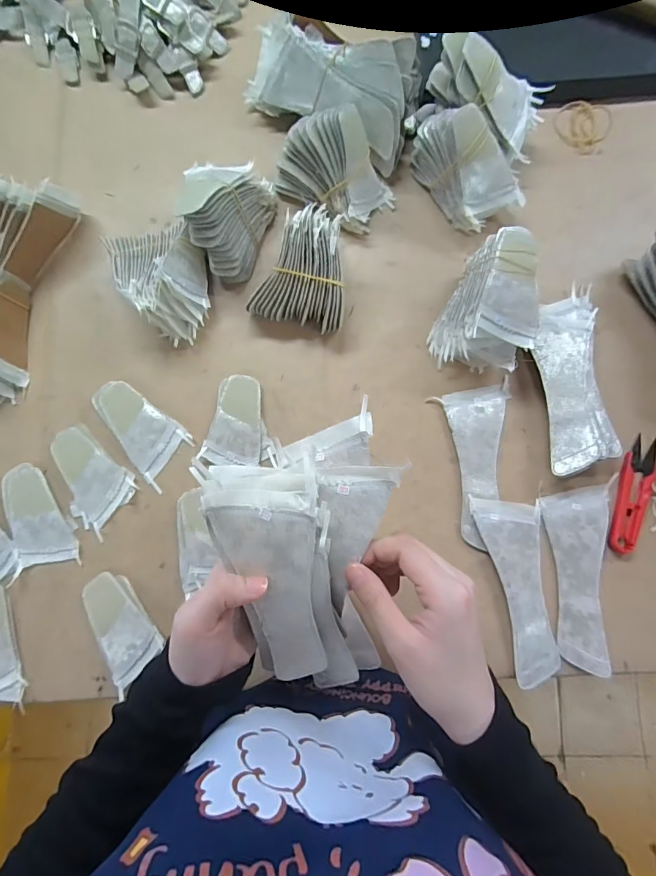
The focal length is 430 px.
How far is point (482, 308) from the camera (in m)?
0.374
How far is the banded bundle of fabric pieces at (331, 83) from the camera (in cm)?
45.9
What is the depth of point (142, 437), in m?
0.430
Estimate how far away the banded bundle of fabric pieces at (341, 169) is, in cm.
43.9
